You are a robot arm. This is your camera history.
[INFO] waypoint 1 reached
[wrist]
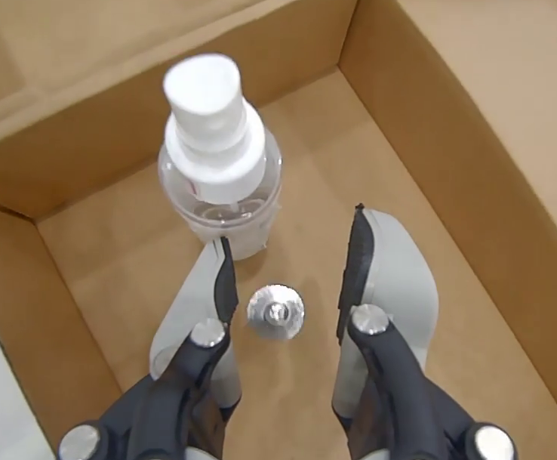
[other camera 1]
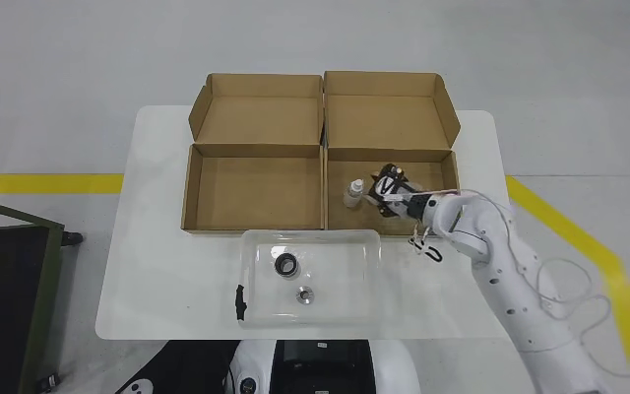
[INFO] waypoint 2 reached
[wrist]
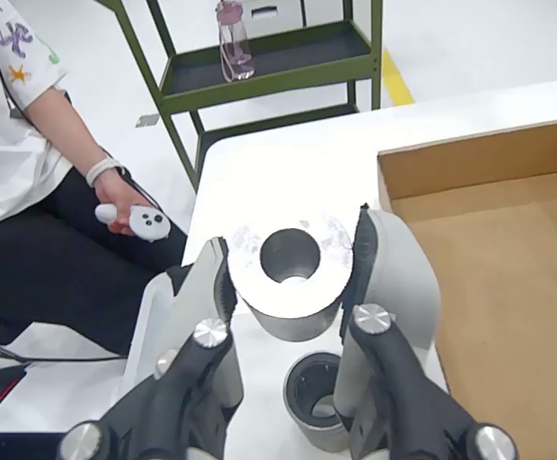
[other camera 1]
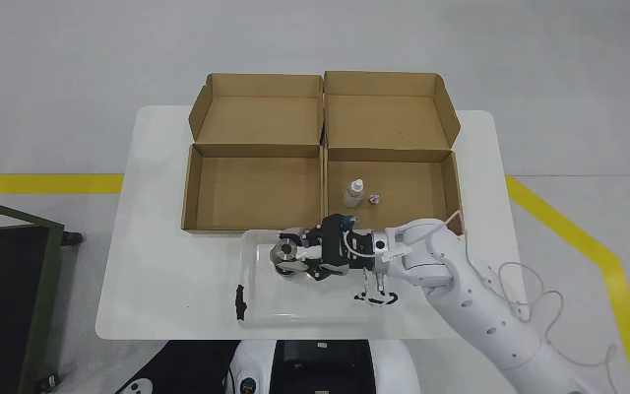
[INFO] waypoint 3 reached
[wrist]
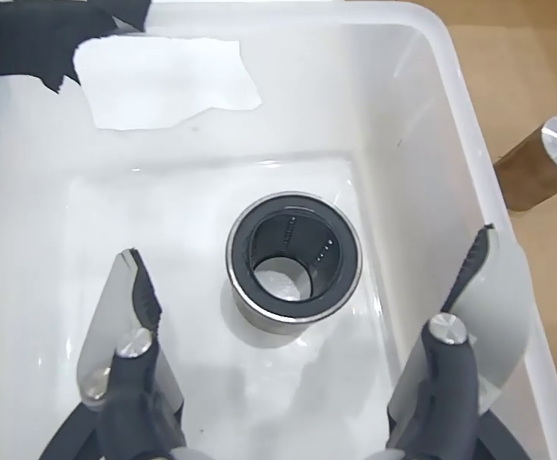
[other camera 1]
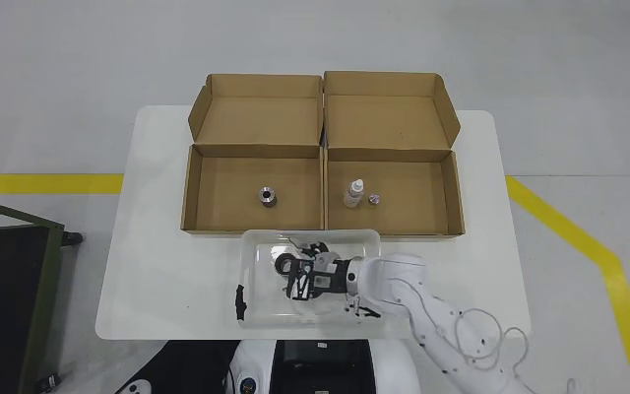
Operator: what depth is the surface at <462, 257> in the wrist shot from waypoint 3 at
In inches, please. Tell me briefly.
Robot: Roughly 5.0 inches from the viewpoint.
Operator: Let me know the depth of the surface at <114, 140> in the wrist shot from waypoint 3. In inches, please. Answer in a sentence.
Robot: That's 7.7 inches.
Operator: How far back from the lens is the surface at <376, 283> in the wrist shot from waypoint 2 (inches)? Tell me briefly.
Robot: Looks like 3.9 inches.
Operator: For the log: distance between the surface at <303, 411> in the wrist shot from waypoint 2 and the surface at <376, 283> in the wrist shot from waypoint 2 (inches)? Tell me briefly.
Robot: Around 6.1 inches, point to point.
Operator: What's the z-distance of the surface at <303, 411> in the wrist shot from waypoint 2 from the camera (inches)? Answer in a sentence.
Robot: It's about 8.7 inches away.
